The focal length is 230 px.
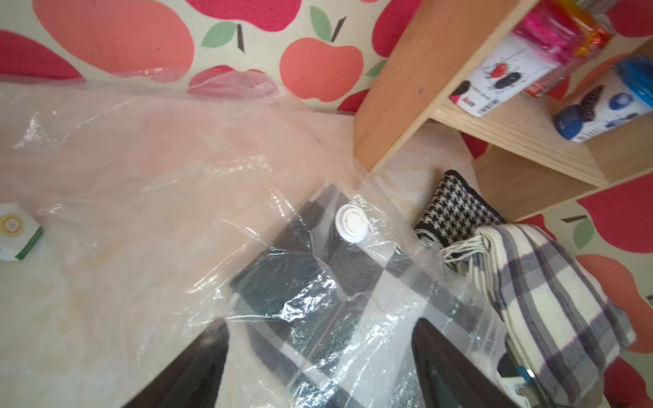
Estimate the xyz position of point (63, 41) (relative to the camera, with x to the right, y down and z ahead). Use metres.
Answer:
(-0.382, -0.218, 0.334)

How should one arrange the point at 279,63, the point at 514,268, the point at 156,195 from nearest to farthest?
the point at 156,195
the point at 514,268
the point at 279,63

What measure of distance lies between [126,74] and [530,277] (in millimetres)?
762

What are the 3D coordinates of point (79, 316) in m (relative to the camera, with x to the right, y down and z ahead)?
(-0.271, 0.121, 0.253)

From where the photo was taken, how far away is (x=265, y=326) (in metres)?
0.29

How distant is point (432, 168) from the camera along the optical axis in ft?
1.91

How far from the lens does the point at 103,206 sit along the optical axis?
30.3 cm

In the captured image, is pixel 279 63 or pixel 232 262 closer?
pixel 232 262

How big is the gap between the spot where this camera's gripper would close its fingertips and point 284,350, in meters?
0.24

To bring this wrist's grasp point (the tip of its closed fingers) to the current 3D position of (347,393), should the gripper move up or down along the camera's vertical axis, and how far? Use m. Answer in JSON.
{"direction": "down", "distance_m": 0.170}

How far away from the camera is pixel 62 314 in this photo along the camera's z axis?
24.9 centimetres

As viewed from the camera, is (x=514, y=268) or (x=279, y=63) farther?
(x=279, y=63)

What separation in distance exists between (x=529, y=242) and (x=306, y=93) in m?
0.54

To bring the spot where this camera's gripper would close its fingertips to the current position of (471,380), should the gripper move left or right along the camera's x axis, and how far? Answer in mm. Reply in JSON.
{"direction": "right", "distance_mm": 41}

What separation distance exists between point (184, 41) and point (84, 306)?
0.38m

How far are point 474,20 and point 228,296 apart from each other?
1.393 ft

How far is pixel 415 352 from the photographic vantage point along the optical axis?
0.306 ft

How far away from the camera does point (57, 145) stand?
31.4cm

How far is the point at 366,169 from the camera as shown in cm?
42.5

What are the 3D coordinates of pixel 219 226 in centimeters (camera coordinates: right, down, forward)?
(-15.5, 3.8, 34.3)

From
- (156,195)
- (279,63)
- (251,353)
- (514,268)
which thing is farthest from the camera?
(279,63)

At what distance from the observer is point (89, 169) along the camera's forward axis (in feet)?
1.03

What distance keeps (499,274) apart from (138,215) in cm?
53.5

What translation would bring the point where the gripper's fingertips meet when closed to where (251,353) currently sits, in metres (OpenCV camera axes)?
(-0.091, 0.132, 0.195)

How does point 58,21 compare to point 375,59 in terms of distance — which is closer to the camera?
point 58,21

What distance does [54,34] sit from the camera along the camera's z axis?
0.33 metres

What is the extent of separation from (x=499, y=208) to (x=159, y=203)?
700 mm
